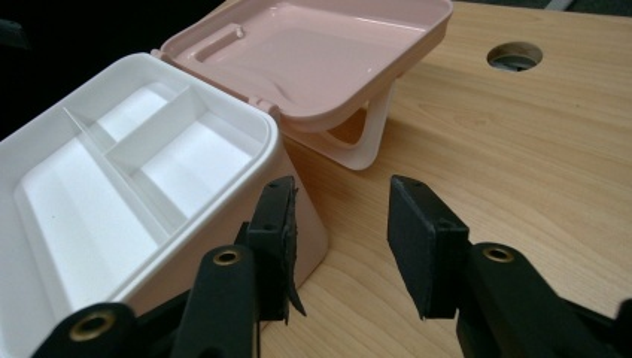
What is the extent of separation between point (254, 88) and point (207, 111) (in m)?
0.038

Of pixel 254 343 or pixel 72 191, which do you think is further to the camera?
pixel 72 191

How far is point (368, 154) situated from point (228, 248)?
20.3 cm

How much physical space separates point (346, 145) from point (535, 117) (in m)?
0.169

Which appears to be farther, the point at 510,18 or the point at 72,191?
the point at 510,18

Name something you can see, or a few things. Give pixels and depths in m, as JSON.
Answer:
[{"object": "box wall", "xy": [306, 217], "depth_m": 0.218}]

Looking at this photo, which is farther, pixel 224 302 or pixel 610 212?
pixel 610 212

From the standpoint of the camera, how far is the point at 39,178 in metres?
0.256

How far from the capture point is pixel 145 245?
0.182m

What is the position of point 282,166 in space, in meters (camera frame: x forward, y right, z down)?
(0.179, -0.018, -0.007)

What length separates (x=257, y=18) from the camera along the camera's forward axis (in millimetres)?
342

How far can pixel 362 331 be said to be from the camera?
223 mm

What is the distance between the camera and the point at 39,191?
246 millimetres

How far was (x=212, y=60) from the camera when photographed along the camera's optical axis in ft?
1.017

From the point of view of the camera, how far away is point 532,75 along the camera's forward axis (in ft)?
1.020

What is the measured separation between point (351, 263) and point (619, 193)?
0.197 metres

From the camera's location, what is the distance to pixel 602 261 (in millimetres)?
206

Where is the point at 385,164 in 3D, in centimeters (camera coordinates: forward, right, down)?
(30.0, 6.5, -1.3)
